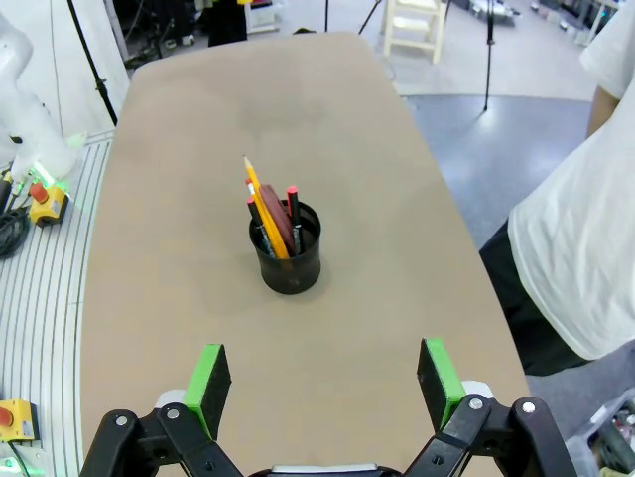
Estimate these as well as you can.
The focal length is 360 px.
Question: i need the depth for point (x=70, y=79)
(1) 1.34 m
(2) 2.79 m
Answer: 1

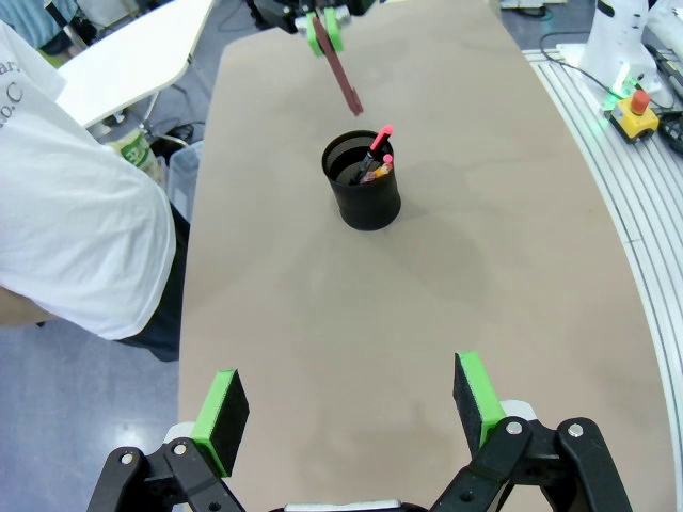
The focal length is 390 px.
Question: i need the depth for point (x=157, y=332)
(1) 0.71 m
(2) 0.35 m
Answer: 1

